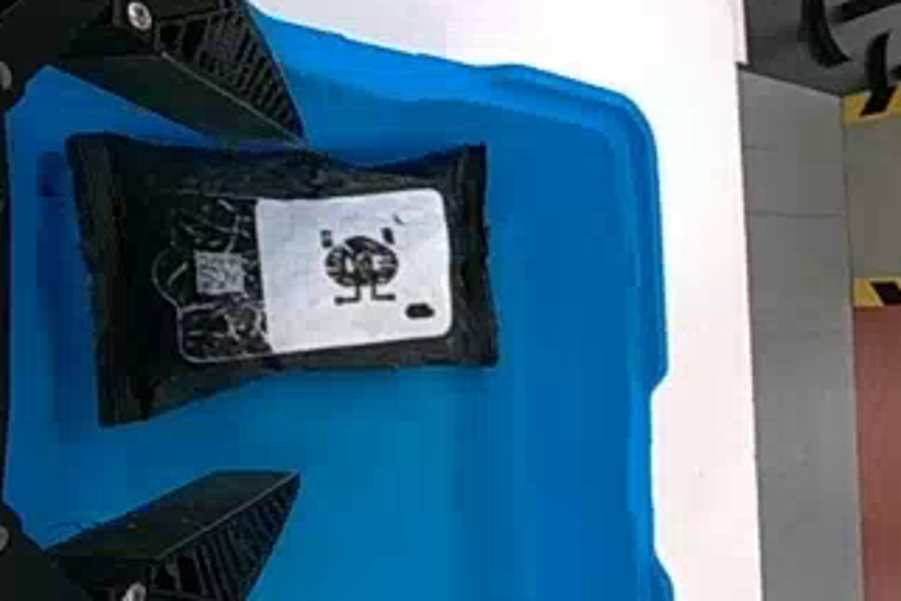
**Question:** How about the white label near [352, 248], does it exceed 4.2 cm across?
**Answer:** Yep

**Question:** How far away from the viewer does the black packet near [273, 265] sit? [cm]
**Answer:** 19.9

